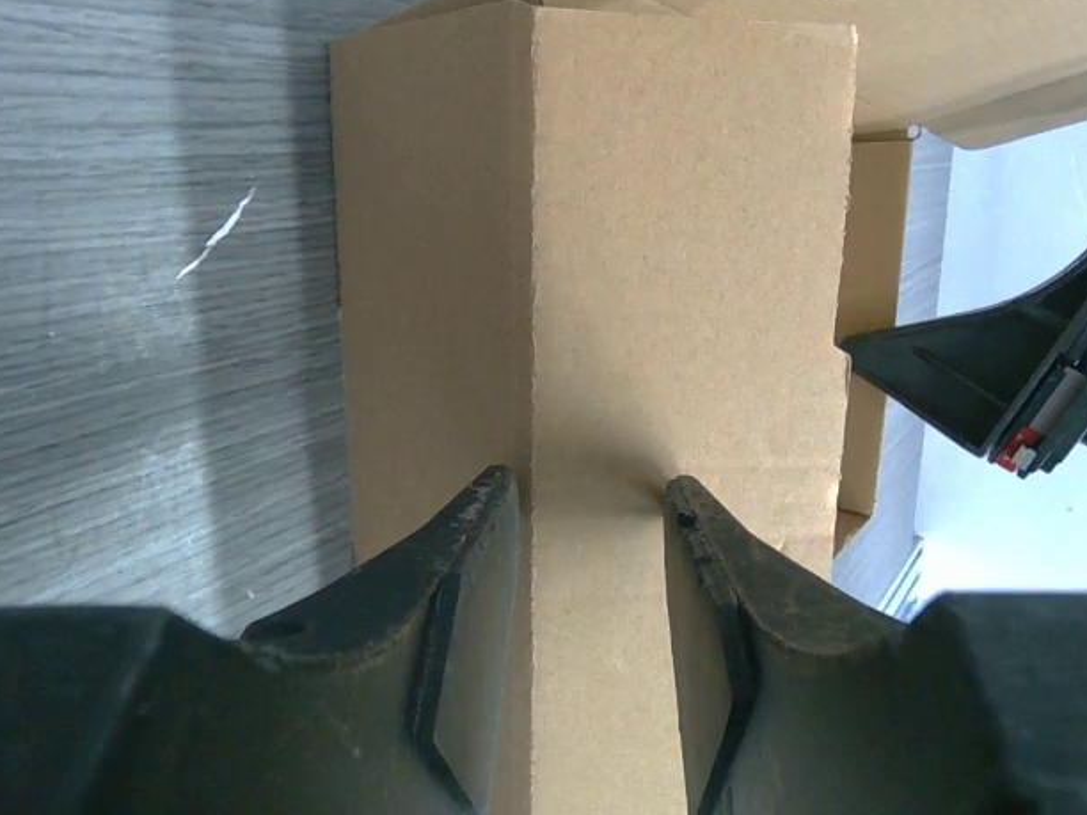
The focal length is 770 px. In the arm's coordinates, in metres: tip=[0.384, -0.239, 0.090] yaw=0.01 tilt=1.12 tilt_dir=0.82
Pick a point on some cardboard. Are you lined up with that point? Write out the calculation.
Cardboard: pixel (592, 158)
Spot straight below the gripper: (587, 485)
Error right in the image ≈ -0.008 m
Error up in the image ≈ 0.060 m
Image right, in the arm's axes = (cos(yaw), sin(yaw)) = (cos(0.01), sin(0.01)) = (1.000, 0.010)
Image up, in the arm's axes = (-sin(yaw), cos(yaw)) = (-0.010, 1.000)
Move = error right × image right + error up × image up = -0.008 × (1.000, 0.010) + 0.060 × (-0.010, 1.000) = (-0.009, 0.060) m
Target = tip + move = (0.384, -0.239) + (-0.009, 0.060) = (0.375, -0.179) m
Length of the move = √((-0.009)² + 0.060²) = 0.061 m
Lined up (within 0.02 m)? 0.061 ≥ 0.02, so no
